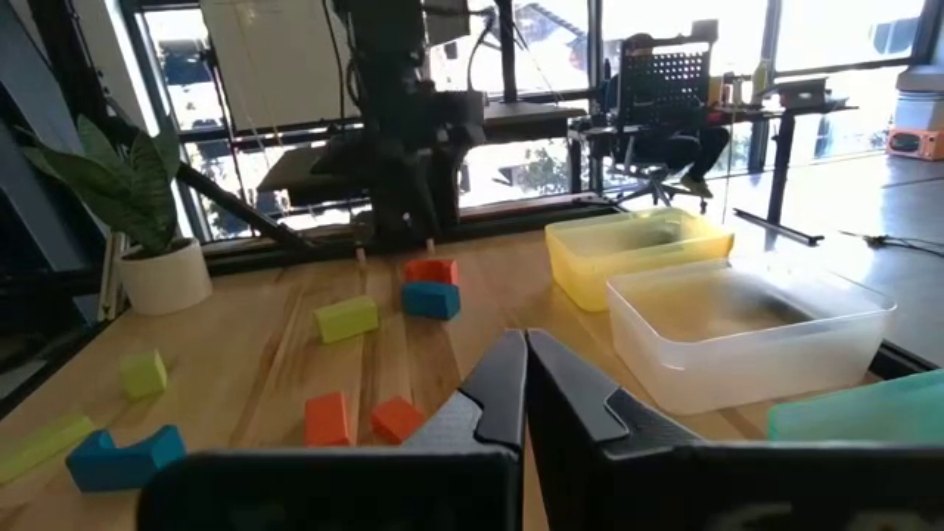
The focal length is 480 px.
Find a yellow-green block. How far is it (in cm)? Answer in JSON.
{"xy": [345, 319], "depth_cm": 50.3}
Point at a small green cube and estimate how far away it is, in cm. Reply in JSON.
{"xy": [142, 366], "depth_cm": 43.5}
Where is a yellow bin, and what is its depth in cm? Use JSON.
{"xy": [605, 236], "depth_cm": 59.9}
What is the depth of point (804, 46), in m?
3.63
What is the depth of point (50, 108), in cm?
213.3
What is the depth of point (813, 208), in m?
3.16
